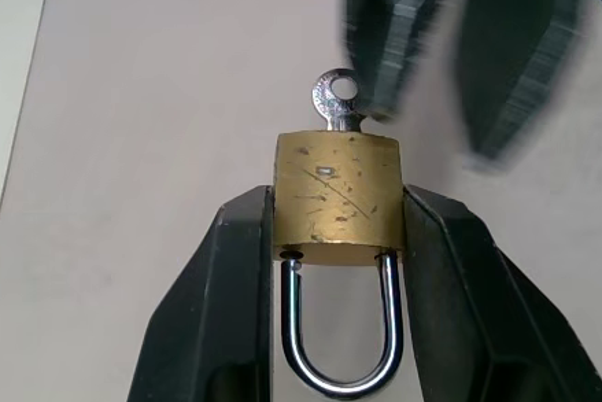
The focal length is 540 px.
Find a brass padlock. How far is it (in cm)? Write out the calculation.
Location: (336, 174)
Edge pixels: (338, 69), (338, 398)
Apparent size = 398 - 69 = 329 px
Real size ~ 6.1 cm
Distance from the camera = focal length * real size / apparent size = 540 * 6.1 / 329 = 10.0 cm
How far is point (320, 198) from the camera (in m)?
0.10
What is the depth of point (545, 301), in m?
0.07
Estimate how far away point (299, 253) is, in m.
0.10
